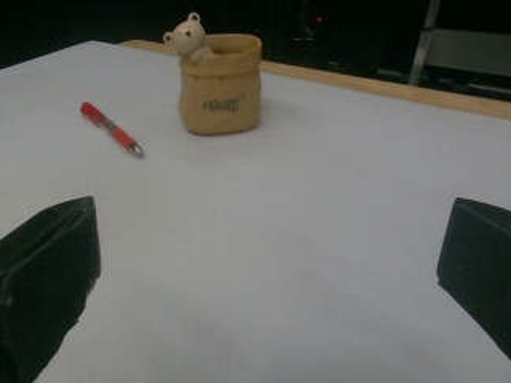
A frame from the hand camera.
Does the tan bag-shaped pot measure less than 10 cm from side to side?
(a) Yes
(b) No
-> (a)
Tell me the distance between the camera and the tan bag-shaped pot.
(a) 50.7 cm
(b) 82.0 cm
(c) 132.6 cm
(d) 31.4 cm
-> (d)
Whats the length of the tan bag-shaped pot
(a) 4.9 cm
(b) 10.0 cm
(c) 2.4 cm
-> (b)
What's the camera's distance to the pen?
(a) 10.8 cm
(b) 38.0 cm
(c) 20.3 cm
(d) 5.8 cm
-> (b)
